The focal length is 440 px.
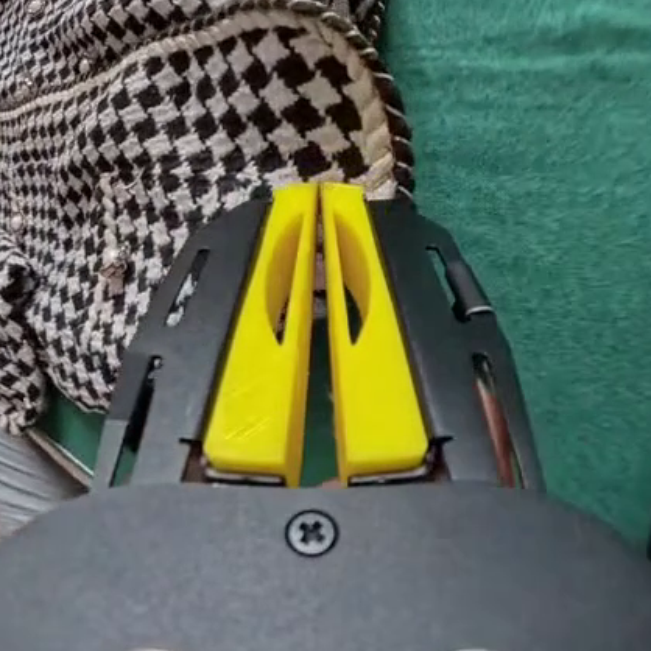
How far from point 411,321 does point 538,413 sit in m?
0.141

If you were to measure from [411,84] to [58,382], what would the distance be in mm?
340

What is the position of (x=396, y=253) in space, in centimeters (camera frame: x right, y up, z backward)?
(1.6, 1.6, -9.6)

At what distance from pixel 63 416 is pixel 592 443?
40.4 centimetres

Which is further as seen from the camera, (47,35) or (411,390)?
(47,35)

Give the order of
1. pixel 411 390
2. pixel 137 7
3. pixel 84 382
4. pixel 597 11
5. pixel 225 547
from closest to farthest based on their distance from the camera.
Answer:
pixel 225 547 < pixel 411 390 < pixel 597 11 < pixel 137 7 < pixel 84 382

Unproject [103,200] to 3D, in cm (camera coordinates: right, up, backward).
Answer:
(-14.7, 7.5, -25.9)

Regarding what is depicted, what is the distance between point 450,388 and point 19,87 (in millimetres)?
489

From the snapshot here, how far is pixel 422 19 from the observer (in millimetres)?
176

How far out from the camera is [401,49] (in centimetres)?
18.5

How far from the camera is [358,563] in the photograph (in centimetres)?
5.1

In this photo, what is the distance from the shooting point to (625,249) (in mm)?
160

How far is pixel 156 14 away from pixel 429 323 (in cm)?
25.6

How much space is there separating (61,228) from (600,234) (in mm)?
377

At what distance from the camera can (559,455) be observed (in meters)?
0.190

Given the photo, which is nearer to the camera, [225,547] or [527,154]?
[225,547]

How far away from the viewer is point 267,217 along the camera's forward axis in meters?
0.104

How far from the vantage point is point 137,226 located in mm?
248

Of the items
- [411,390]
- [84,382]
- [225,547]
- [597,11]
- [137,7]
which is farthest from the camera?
[84,382]

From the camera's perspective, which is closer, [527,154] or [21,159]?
[527,154]

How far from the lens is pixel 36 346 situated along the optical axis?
0.358 meters

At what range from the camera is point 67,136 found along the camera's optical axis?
0.929 ft

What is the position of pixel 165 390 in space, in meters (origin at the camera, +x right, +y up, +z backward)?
(-0.027, -0.012, -0.075)
